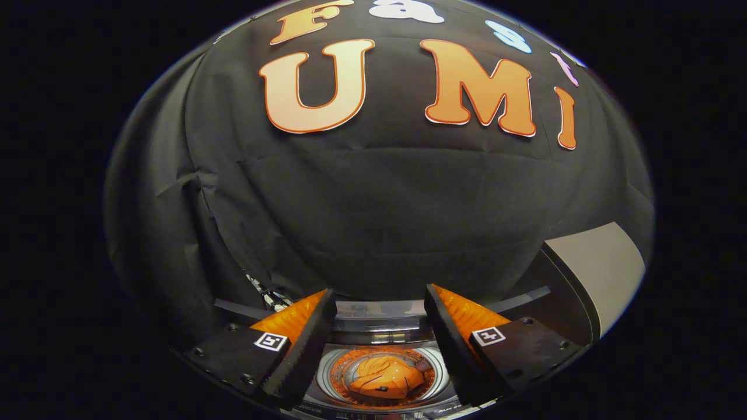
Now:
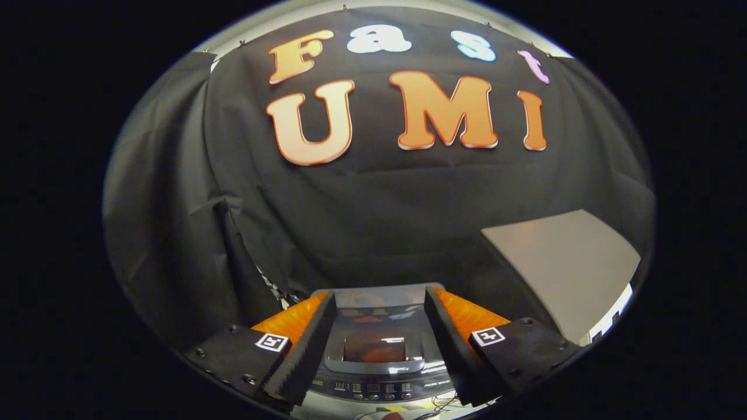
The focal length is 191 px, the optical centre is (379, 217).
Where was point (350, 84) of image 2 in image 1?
[369, 43]
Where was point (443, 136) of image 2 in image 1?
[480, 115]
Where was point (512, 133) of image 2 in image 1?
[548, 126]
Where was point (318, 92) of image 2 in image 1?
[327, 50]
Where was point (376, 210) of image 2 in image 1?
[385, 198]
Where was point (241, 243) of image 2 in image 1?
[217, 230]
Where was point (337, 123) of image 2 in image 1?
[346, 84]
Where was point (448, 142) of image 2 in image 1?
[485, 123]
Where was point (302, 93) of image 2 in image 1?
[306, 52]
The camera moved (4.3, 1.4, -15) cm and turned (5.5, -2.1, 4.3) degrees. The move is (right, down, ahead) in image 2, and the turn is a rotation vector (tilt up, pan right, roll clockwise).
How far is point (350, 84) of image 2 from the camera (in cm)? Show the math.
In image 1: (369, 43)
Lens distortion: too large to triangulate
Depth by eye ≈ 48.1 cm
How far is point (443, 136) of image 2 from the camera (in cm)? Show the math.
In image 1: (480, 115)
Lens distortion: too large to triangulate
Depth by eye ≈ 55.8 cm
